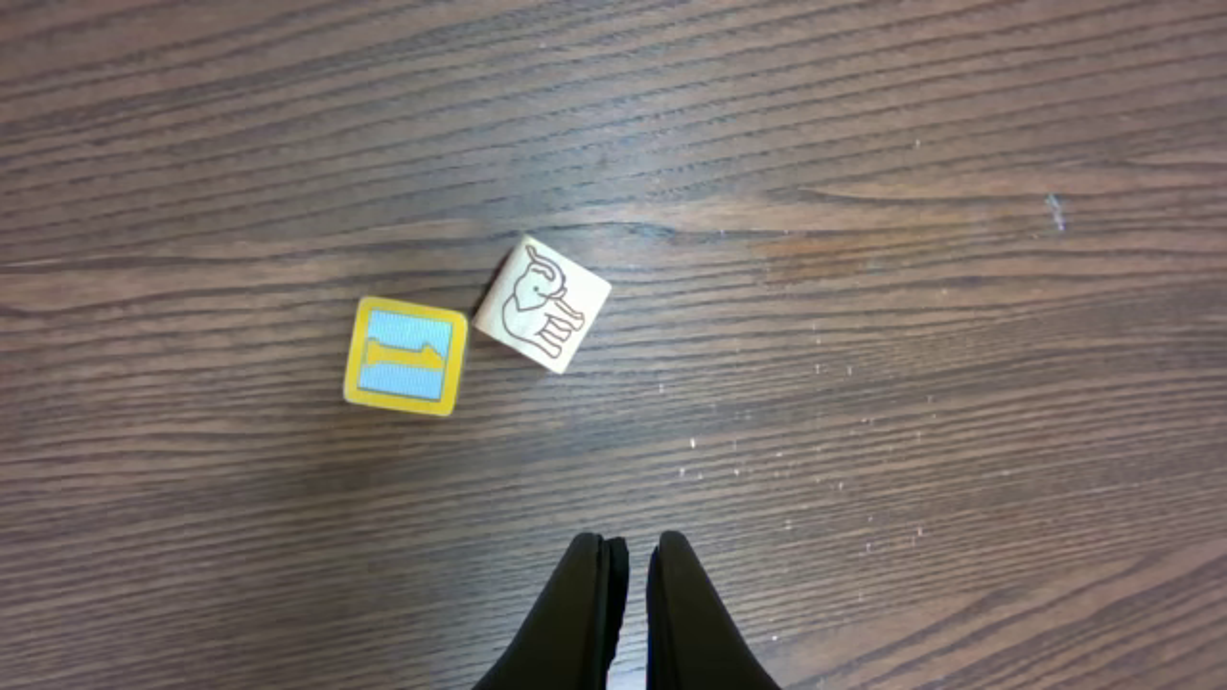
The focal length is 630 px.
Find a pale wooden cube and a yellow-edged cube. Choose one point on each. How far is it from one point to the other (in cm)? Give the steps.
Pale wooden cube: at (547, 296), depth ≈ 17.8 cm
Yellow-edged cube: at (411, 336), depth ≈ 17.2 cm
Offset in the image plane ≈ 3.9 cm
Depth offset = 17.8 - 17.2 = 0.6 cm
Straight-line distance = √(offset in the image plane² + depth offset²) = √(3.9² + 0.6²) = 3.9 cm
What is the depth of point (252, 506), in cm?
19.3
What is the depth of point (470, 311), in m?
0.20
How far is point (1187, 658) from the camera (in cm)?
26.5
